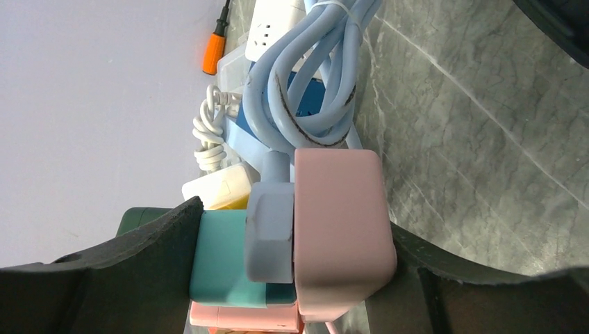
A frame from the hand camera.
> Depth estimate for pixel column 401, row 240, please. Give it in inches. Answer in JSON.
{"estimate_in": 3.7}
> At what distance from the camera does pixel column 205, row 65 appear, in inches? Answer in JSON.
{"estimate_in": 19.3}
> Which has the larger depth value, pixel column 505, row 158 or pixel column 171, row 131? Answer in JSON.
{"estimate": "pixel column 171, row 131"}
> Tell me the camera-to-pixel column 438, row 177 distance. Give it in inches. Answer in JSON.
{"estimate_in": 9.1}
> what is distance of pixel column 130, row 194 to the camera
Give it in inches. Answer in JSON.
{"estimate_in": 21.1}
